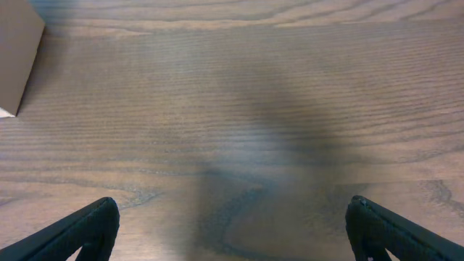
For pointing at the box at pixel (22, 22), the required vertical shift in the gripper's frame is up.
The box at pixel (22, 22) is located 0.295 meters from the end effector's fingertips.
